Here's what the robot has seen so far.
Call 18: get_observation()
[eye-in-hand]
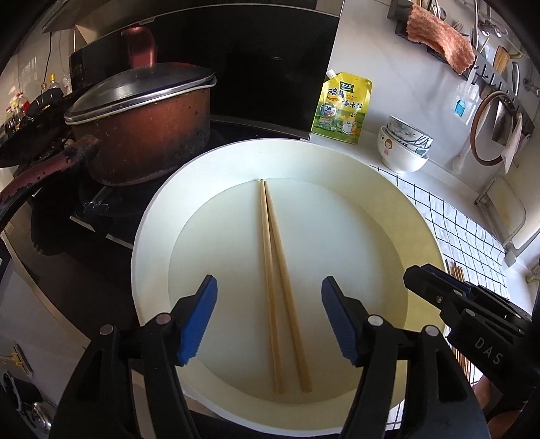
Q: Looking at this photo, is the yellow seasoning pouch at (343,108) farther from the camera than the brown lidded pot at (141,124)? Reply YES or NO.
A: YES
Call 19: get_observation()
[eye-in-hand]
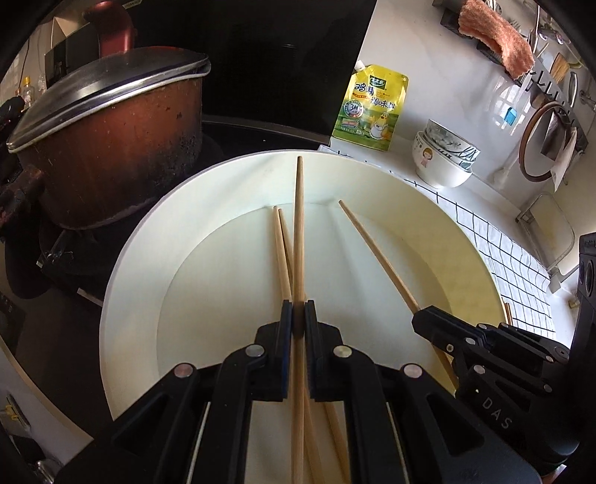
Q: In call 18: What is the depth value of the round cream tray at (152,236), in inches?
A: Approx. 5.9 in
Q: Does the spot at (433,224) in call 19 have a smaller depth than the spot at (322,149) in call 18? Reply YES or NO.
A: YES
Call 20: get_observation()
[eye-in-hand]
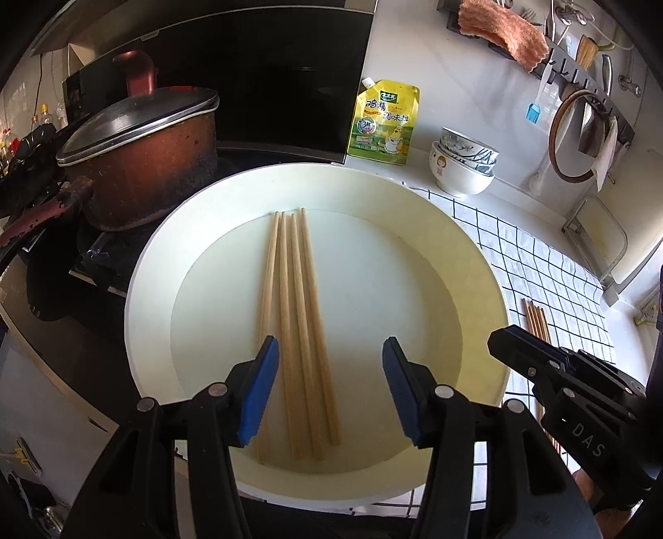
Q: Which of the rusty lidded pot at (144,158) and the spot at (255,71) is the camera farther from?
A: The spot at (255,71)
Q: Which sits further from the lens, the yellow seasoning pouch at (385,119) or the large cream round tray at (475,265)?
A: The yellow seasoning pouch
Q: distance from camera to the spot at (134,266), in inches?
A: Approx. 7.5 in
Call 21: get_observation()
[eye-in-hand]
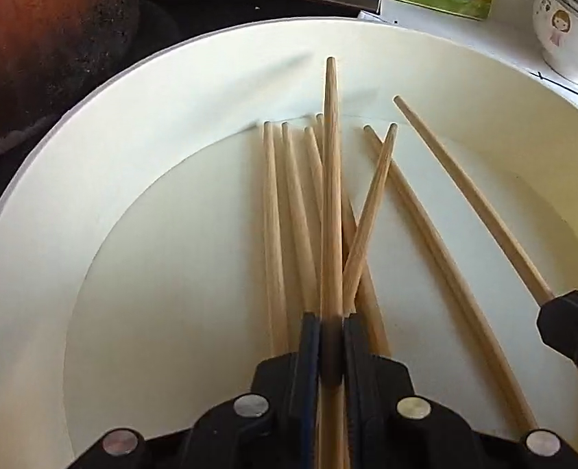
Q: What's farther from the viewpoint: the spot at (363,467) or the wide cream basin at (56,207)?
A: The wide cream basin at (56,207)
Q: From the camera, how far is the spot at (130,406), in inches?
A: Approx. 5.4 in
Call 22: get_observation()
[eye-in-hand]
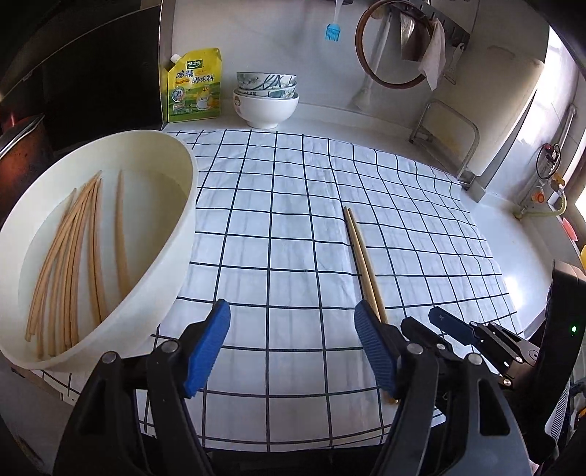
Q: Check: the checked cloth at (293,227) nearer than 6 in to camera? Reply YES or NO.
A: NO
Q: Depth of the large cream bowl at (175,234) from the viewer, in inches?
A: Approx. 4.9 in
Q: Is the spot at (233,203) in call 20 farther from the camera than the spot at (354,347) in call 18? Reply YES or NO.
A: YES
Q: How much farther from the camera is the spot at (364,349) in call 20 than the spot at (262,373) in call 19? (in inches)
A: 4.9 in
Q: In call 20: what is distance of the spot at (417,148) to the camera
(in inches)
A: Approx. 18.7 in
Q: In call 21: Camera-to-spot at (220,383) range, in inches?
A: Approx. 5.7 in
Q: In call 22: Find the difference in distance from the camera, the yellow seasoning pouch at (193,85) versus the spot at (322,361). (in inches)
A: Approx. 8.1 in
